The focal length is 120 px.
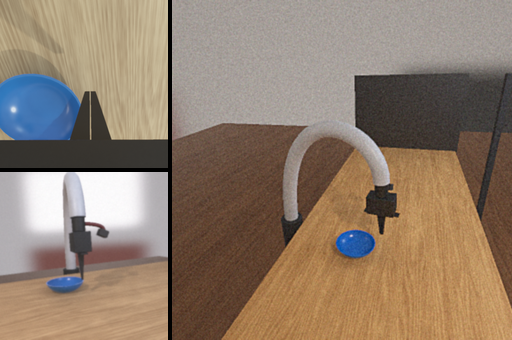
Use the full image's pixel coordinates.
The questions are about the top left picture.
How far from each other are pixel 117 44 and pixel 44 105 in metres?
0.160

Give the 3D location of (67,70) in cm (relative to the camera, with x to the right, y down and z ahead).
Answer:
(-2.6, -2.1, 20.0)

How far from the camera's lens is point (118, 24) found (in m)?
0.171

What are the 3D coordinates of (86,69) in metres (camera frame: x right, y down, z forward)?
(0.005, -0.024, 0.198)

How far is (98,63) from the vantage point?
0.194 m

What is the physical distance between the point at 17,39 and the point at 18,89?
7.9cm

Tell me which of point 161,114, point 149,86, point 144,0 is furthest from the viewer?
point 161,114

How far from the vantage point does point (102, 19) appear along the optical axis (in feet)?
0.552

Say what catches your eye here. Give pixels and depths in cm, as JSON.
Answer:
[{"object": "bowl", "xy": [35, 108], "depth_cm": 22.5}]

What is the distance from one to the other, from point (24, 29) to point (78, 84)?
111 mm

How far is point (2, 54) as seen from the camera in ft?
0.625

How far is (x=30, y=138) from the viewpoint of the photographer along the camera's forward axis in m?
0.226

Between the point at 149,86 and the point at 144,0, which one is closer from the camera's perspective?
the point at 144,0

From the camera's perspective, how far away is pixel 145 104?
224 millimetres

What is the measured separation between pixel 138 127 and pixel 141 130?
12 millimetres

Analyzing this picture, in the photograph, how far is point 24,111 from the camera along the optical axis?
227mm

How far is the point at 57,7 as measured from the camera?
0.537ft

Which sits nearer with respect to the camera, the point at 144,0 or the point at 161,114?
the point at 144,0
